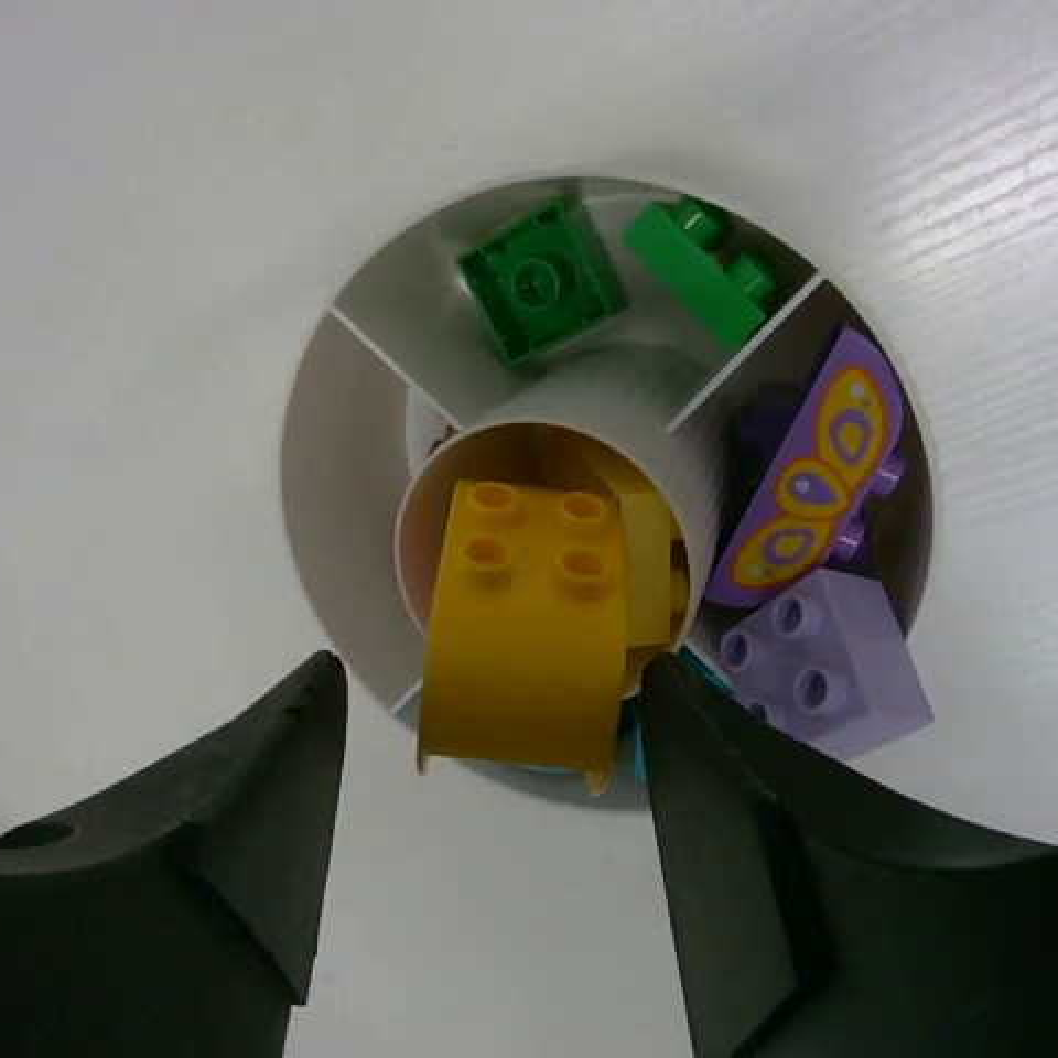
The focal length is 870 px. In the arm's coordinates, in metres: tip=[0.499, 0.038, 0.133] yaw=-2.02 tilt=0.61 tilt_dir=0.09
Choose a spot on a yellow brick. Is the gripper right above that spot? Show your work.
Yellow brick: pixel (527, 605)
Where the gripper would land: (492, 671)
Offset right in the picture: about 0.008 m
Offset up in the picture: about 0.016 m
Picture right, in the arm's axes = (cos(yaw), sin(yaw)) = (cos(-2.02), sin(-2.02)) = (-0.434, -0.901)
Picture up, in the arm's axes = (-sin(yaw), cos(yaw)) = (0.901, -0.434)
Move = offset right * picture right + offset up * picture up = 0.008 * (-0.434, -0.901) + 0.016 * (0.901, -0.434) = (0.011, -0.014) m
Target = tip + move = (0.499, 0.038) + (0.011, -0.014) = (0.510, 0.024) m
Length of the move = sqrt(0.011^2 + (-0.014)^2) = 0.018 m
Lined up (within 0.02 m)? 0.018 < 0.02, so yes
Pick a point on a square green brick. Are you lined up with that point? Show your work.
Square green brick: pixel (541, 276)
Where the gripper would land: (492, 671)
Offset right in the picture: about -0.014 m, ignoring height (the point only appears right of the landing spot because of the viewpoint)
Offset up in the picture: about 0.062 m
Picture right, in the arm's axes = (cos(yaw), sin(yaw)) = (cos(-2.02), sin(-2.02)) = (-0.434, -0.901)
Picture up, in the arm's axes = (-sin(yaw), cos(yaw)) = (0.901, -0.434)
Move = offset right * picture right + offset up * picture up = -0.014 * (-0.434, -0.901) + 0.062 * (0.901, -0.434) = (0.062, -0.014) m
Target = tip + move = (0.499, 0.038) + (0.062, -0.014) = (0.561, 0.024) m
Length of the move = sqrt(0.062^2 + (-0.014)^2) = 0.064 m
Lined up (within 0.02 m)? 0.064 >= 0.02, so no
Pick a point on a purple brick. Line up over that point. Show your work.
Purple brick: pixel (821, 657)
Where the gripper would land: (492, 671)
Offset right in the picture: about 0.054 m
Offset up in the picture: about -0.007 m
Picture right, in the arm's axes = (cos(yaw), sin(yaw)) = (cos(-2.02), sin(-2.02)) = (-0.434, -0.901)
Picture up, in the arm's axes = (-sin(yaw), cos(yaw)) = (0.901, -0.434)
Move = offset right * picture right + offset up * picture up = 0.054 * (-0.434, -0.901) + (-0.007) * (0.901, -0.434) = (-0.030, -0.046) m
Target = tip + move = (0.499, 0.038) + (-0.030, -0.046) = (0.469, -0.008) m
Length of the move = sqrt((-0.030)^2 + (-0.046)^2) = 0.055 m
Lined up before the move (within 0.02 m)? 0.055 >= 0.02, so no
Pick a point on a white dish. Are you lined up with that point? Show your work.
White dish: pixel (349, 444)
Where the gripper would land: (492, 671)
Offset right in the picture: about -0.069 m
Offset up in the picture: about 0.019 m
Picture right, in the arm's axes = (cos(yaw), sin(yaw)) = (cos(-2.02), sin(-2.02)) = (-0.434, -0.901)
Picture up, in the arm's axes = (-sin(yaw), cos(yaw)) = (0.901, -0.434)
Move = offset right * picture right + offset up * picture up = -0.069 * (-0.434, -0.901) + 0.019 * (0.901, -0.434) = (0.047, 0.054) m
Target = tip + move = (0.499, 0.038) + (0.047, 0.054) = (0.546, 0.092) m
Length of the move = sqrt(0.047^2 + 0.054^2) = 0.072 m
Lined up (within 0.02 m)? 0.072 >= 0.02, so no
